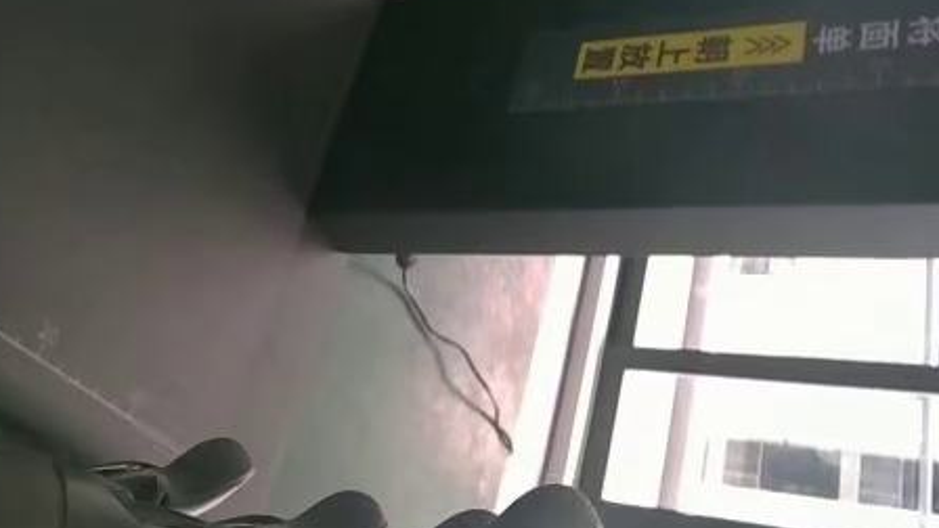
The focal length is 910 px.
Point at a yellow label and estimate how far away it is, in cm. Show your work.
Location: (757, 45)
Edge pixels: (578, 62), (805, 41)
Apparent size = sqrt((805 - 578)^2 + (62 - 41)^2) = 228 px
Actual size ≈ 9.2 cm
Distance from the camera = focal length * actual size / apparent size = 910 * 9.2 / 228 = 36.7 cm
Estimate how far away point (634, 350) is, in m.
3.402
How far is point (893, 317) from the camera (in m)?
3.130
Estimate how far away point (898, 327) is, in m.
3.108
